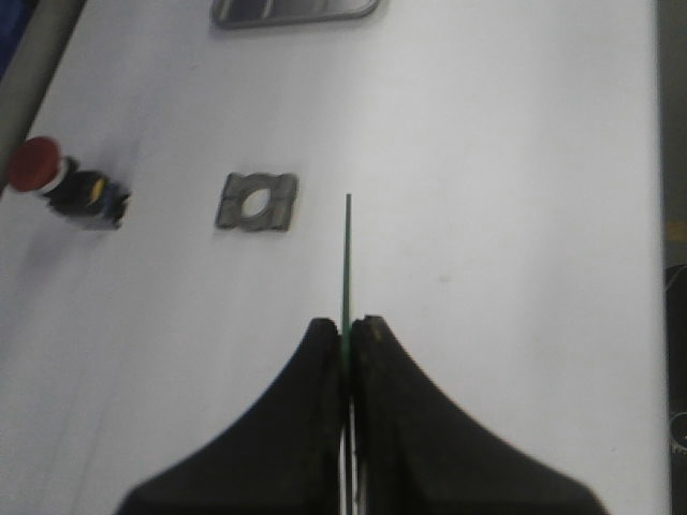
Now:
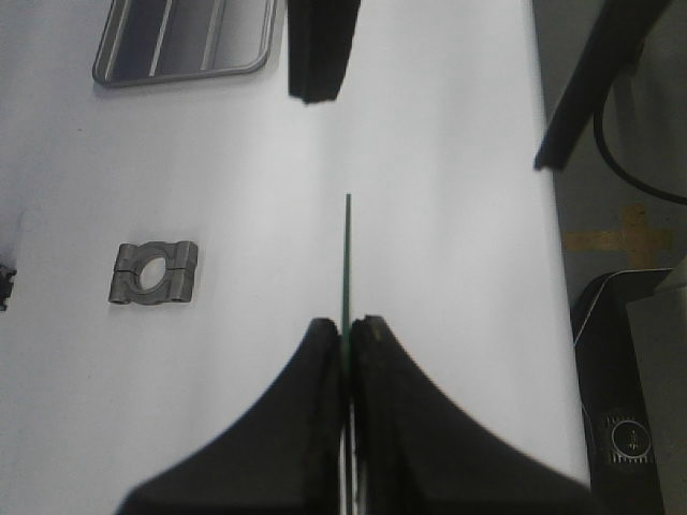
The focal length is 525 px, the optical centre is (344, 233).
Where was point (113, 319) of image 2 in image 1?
[217, 242]
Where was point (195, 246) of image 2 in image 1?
[296, 179]
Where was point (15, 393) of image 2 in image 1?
[126, 299]
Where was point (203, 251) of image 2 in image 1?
[303, 185]
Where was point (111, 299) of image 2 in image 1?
[217, 223]
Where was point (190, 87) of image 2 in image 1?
[300, 30]
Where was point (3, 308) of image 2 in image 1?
[116, 227]
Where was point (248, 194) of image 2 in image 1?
[350, 135]
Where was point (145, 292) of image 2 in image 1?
[248, 219]
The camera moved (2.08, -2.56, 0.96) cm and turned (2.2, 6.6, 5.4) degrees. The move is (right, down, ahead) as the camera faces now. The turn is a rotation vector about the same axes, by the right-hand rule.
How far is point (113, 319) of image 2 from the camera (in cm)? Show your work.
Match in image 1: (217, 242)
Lens distortion: small
Without the rotation = (217, 242) rotated by (-2.2, -6.6, -5.4) degrees = (153, 278)
Shift in y = 278 - 319 = -41 px
Pixels from centre = 278 - 233 = 45 px
Depth = (focal length * move down - pixels from centre * move ahead) / shift = (525 * (-2.56) - 45 * 0.96) / (-41) = (-1344 - 43.2) / (-41) = -1387.2 / (-41) = 33.8 cm
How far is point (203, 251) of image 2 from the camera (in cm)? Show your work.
Match in image 1: (303, 185)
Lens distortion: small
Without the rotation = (303, 185) rotated by (-2.2, -6.6, -5.4) degrees = (238, 212)
Shift in y = 212 - 251 = -39 px
Pixels from centre = 212 - 233 = -21 px
Depth = (focal length * move down - pixels from centre * move ahead) / shift = (525 * (-2.56) - (-21) * 0.96) / (-39) = (-1344 - (-20.16)) / (-39) = -1323.84 / (-39) = 33.9 cm
